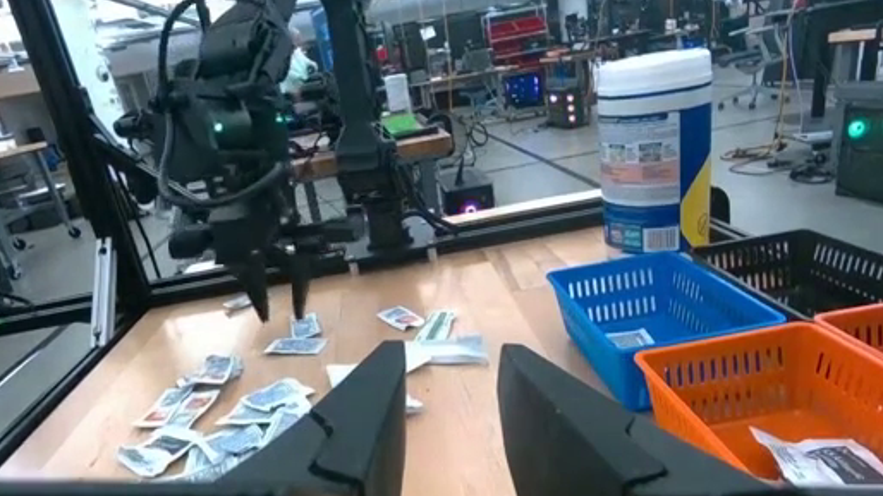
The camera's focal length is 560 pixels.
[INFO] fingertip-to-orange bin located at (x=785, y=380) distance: 342 mm
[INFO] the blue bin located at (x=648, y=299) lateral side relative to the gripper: right
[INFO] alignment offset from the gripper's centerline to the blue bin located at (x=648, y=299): right: 208 mm and down: 129 mm
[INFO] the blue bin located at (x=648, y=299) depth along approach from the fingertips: 366 mm
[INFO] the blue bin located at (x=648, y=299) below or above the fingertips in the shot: above
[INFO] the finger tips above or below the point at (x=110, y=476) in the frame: above
